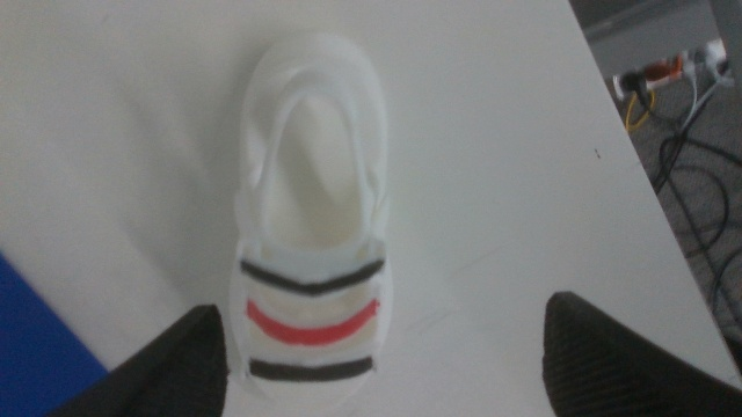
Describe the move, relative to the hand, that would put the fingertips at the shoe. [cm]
left 2.5; up 0.2; forward 7.0
